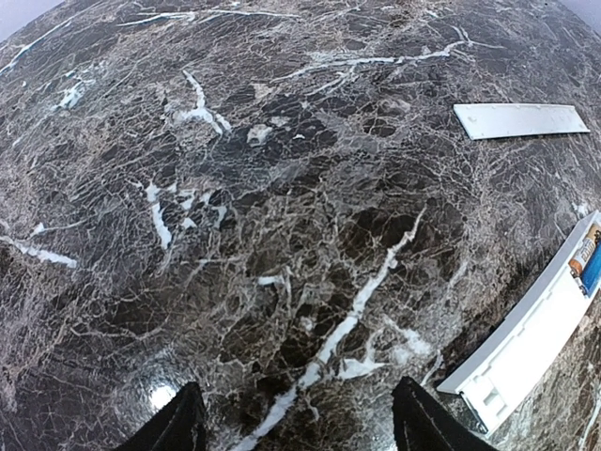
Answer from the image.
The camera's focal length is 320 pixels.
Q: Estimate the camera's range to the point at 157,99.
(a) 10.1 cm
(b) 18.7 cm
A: (b) 18.7 cm
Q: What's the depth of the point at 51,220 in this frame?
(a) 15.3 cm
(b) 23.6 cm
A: (a) 15.3 cm
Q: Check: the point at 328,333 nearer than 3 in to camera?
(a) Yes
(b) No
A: (b) No
